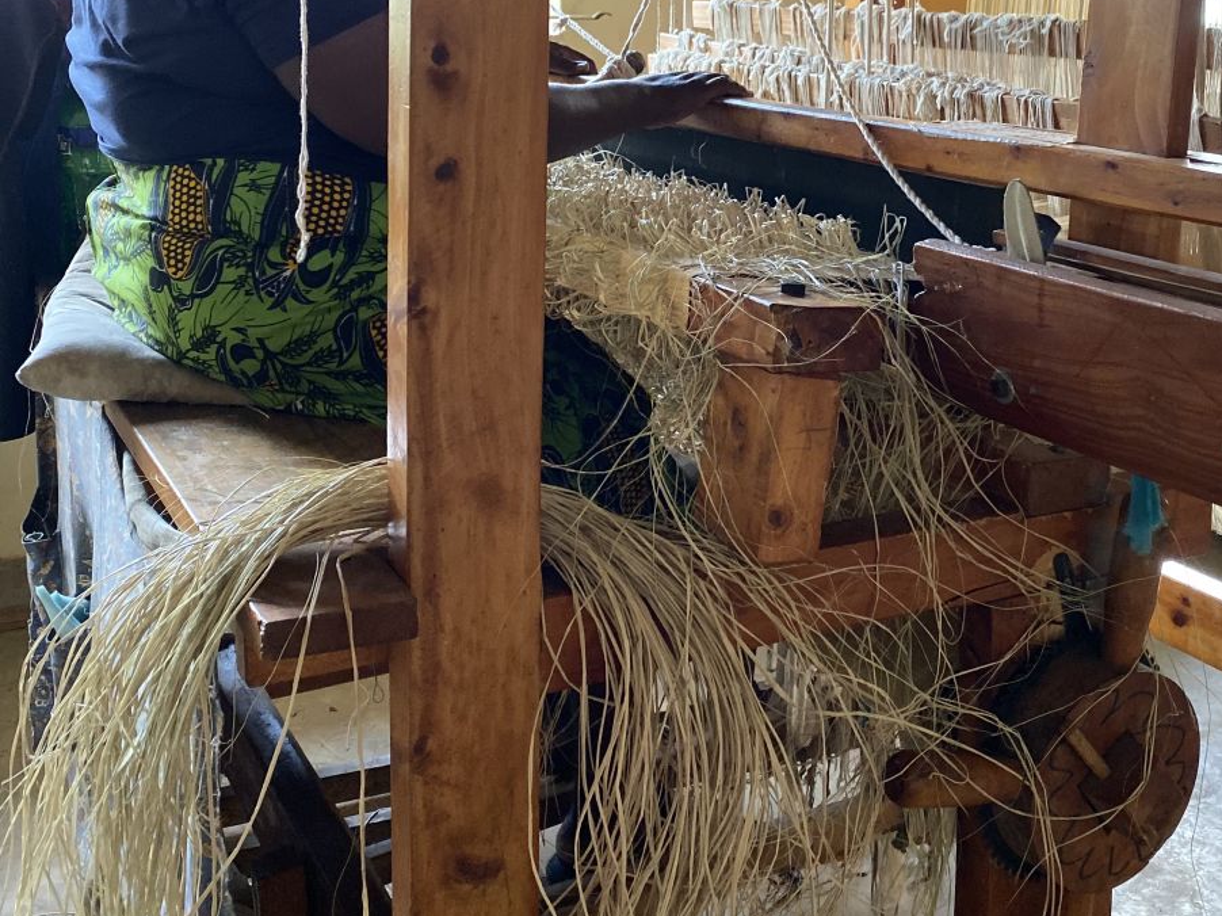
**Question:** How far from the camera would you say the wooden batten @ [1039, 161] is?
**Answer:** 2.11 m

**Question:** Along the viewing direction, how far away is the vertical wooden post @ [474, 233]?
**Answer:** 1.82 m

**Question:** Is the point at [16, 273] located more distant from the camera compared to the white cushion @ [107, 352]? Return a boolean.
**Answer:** true

